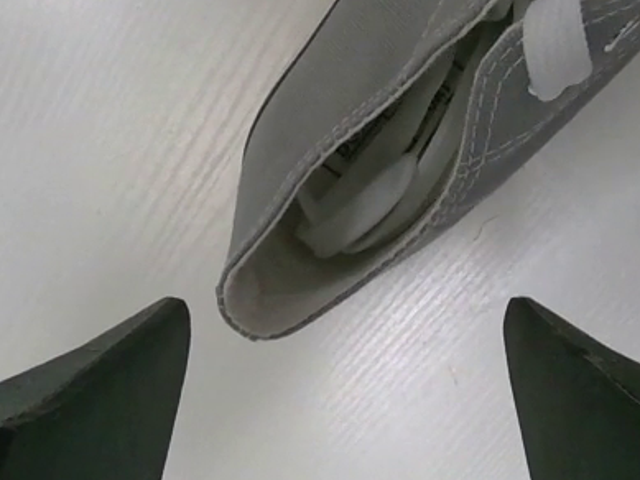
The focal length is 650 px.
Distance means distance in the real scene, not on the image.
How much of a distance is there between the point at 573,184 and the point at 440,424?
0.105 m

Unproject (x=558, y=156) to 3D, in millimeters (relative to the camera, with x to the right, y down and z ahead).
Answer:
(81, -28, 214)

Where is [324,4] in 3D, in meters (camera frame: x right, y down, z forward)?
(0.002, -0.078, 0.212)

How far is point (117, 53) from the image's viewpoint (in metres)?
0.227

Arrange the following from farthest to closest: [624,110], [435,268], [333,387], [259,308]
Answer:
[333,387]
[435,268]
[624,110]
[259,308]

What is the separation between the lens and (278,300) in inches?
6.83

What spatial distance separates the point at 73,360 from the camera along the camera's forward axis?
0.105 metres

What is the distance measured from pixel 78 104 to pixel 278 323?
0.400 ft

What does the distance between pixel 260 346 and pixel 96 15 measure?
13.3 cm

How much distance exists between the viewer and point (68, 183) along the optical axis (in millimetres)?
244

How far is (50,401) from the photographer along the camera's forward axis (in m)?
0.088

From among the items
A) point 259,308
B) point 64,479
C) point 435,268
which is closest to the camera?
point 64,479

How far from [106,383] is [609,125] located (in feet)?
0.585

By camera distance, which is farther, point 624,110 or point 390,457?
point 390,457

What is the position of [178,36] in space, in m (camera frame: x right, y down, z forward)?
(-0.048, -0.070, 0.222)

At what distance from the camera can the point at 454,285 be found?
0.763 ft

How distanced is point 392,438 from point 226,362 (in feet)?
0.235

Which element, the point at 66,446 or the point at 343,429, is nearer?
the point at 66,446

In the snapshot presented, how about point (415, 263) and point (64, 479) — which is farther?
point (415, 263)

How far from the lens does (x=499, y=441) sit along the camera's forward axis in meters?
0.248

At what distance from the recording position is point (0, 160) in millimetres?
246

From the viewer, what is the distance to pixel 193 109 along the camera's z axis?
0.229 meters
